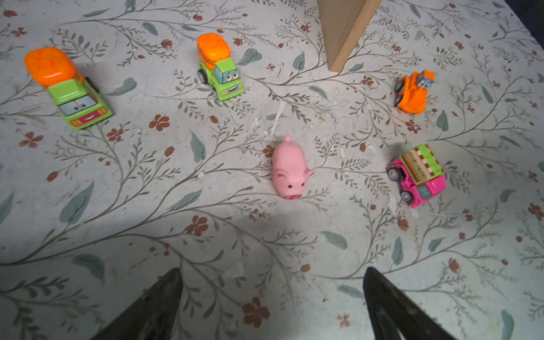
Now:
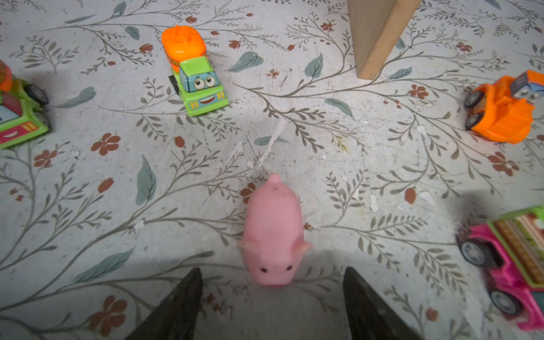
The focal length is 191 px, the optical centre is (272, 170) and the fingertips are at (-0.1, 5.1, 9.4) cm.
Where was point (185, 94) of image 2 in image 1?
[218, 85]
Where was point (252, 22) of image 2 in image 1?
[248, 22]
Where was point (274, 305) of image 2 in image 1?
[292, 210]
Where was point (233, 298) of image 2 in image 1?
[269, 209]
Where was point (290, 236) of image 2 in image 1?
[302, 167]
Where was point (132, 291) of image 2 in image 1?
[208, 212]
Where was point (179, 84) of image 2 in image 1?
[210, 77]
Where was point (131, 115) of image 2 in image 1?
[172, 100]
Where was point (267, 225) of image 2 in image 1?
[289, 162]
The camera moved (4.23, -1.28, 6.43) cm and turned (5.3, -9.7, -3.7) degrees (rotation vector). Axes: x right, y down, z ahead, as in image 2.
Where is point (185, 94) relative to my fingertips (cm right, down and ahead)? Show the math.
Same point in image 1: (218, 85)
Lens distortion: small
Without the rotation = (218, 85) rotated by (-5.3, 9.7, 3.7) degrees = (258, 105)
Shift in x = 258 − 185 = 73 px
Pixels from centre = 258 − 272 = -14 px
Depth = (focal length × move right − pixels from centre × move ahead) / shift = (191 × 4.23 − (-14) × 6.43) / 73 = (807.93 − (-90.02)) / 73 = 897.95 / 73 = 12.3 cm
Right of the camera ≈ -5.6 cm
Down from the camera ≈ -4.6 cm
Offset = (right, down, depth) − fingertips = (-5.6, -4.6, 12.3) − (-0.1, 5.1, 9.4) = (-5.5, -9.7, 2.9) cm
Would the fingertips close on that exact spot? no
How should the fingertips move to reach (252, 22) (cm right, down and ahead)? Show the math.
Same point in image 1: (248, 22)
Lens distortion: small
Without the rotation = (248, 22) rotated by (-5.3, 9.7, 3.7) degrees = (289, 49)
Shift in x = 289 − 252 = 37 px
Pixels from centre = 289 − 272 = 17 px
Depth = (focal length × move right − pixels from centre × move ahead) / shift = (191 × 4.23 − 17 × 6.43) / 37 = (807.93 − 109.31) / 37 = 698.62 / 37 = 18.9 cm
Right of the camera ≈ -2.0 cm
Down from the camera ≈ -13.6 cm
Offset = (right, down, depth) − fingertips = (-2.0, -13.6, 18.9) − (-0.1, 5.1, 9.4) = (-1.9, -18.7, 9.5) cm
Would the fingertips close on that exact spot? no
